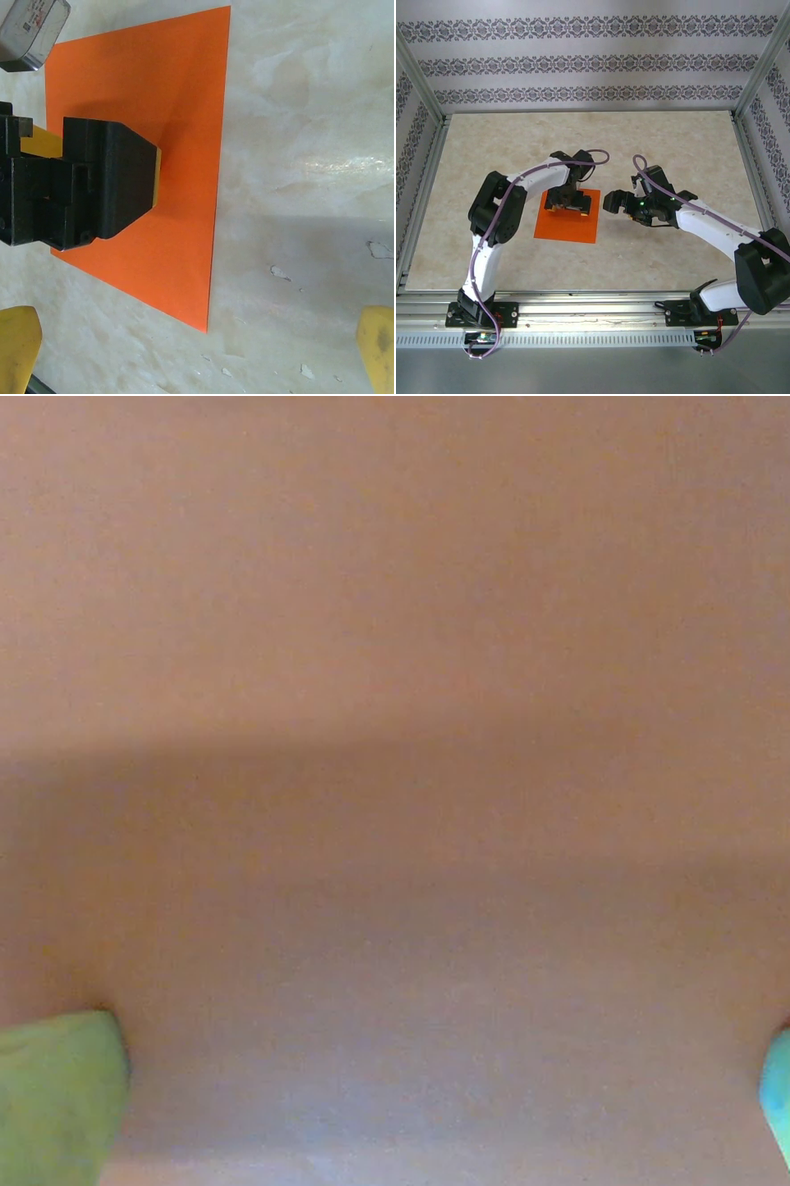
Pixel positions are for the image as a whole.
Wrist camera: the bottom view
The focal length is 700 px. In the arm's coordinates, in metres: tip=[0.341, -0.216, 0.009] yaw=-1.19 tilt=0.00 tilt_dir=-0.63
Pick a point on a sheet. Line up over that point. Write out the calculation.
Sheet: at (458, 716)
Spot straight below the gripper: (451, 1050)
Error right in the picture ≈ 0.000 m
Error up in the picture ≈ 0.048 m
Picture right, in the arm's axes = (cos(yaw), sin(yaw)) = (cos(-1.19), sin(-1.19)) = (0.372, -0.928)
Picture up, in the arm's axes = (-sin(yaw), cos(yaw)) = (0.928, 0.372)
Move = error right * picture right + error up * picture up = 0.000 * (0.372, -0.928) + 0.048 * (0.928, 0.372) = (0.045, 0.018) m
New position = tip + move = (0.341, -0.216) + (0.045, 0.018) = (0.386, -0.198) m
Length of the move = sqrt(0.045^2 + 0.018^2) = 0.048 m
Lined up to begin with (within 0.02 m)? 0.048 >= 0.02, so no
